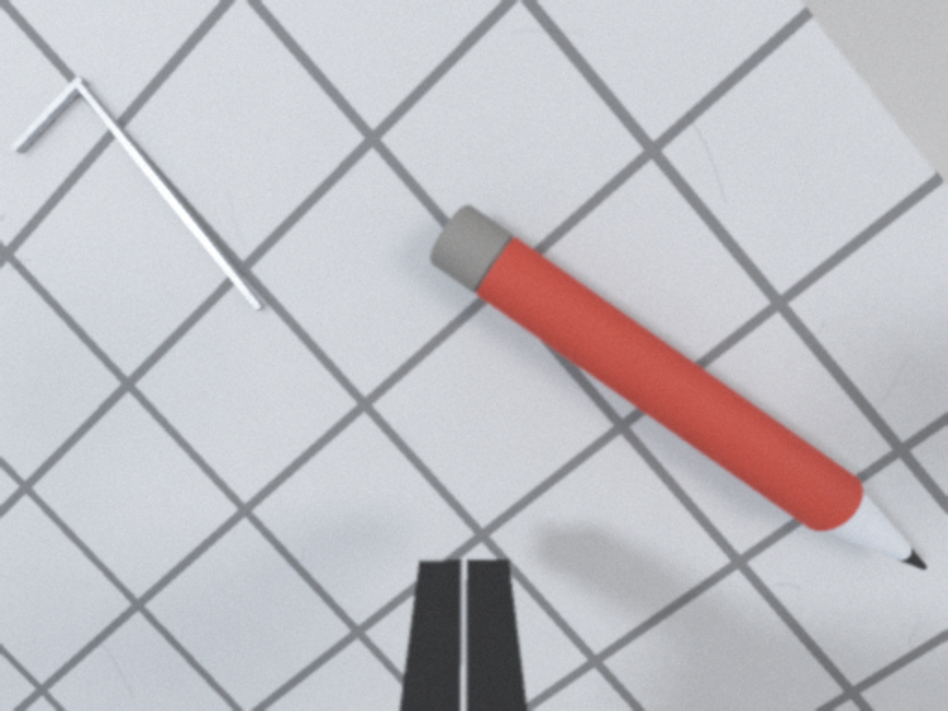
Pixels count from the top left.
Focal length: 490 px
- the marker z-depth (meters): 0.116
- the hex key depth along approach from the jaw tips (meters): 0.062
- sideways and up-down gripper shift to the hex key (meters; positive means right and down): -0.104, -0.109
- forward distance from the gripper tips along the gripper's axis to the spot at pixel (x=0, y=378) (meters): 0.056
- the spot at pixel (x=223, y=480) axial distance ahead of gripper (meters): 0.044
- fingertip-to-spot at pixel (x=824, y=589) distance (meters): 0.107
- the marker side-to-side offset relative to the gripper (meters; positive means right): +0.047
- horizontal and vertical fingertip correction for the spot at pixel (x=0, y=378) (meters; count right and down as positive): -0.144, -0.027
